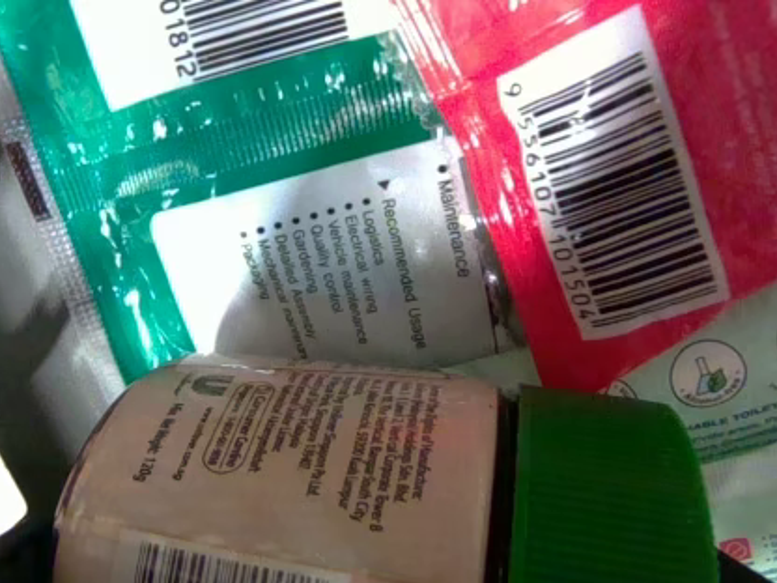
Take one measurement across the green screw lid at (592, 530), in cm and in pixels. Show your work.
Actual size ≈ 2.3 cm
Edge pixels: (512, 530), (712, 530)
Size in pixels = 712 - 512 = 200 px
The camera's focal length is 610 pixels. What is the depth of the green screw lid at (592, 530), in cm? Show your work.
Depth = focal length · actual size / size in pixels = 610 · 2.3 / 200 = 7.0 cm
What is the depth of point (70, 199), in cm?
11.8
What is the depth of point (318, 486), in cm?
7.5
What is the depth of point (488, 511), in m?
0.072
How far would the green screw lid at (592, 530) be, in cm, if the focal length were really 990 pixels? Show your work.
Depth = focal length · actual size / size in pixels = 990 · 2.3 / 200 = 11.4 cm
